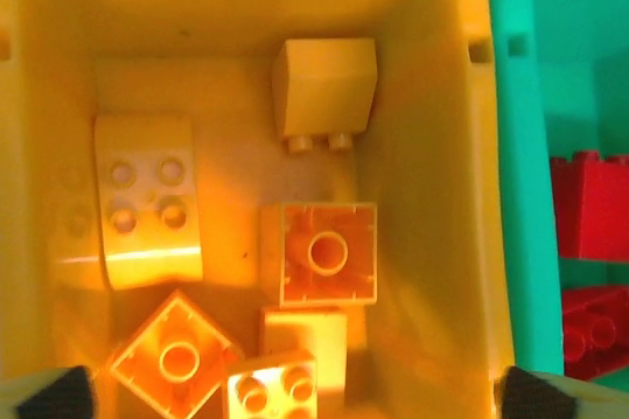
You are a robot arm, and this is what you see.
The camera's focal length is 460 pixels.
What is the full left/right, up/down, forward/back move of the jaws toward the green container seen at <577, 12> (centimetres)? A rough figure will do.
9 centimetres to the right, 7 centimetres up, 10 centimetres forward.
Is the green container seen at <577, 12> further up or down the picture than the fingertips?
Up.
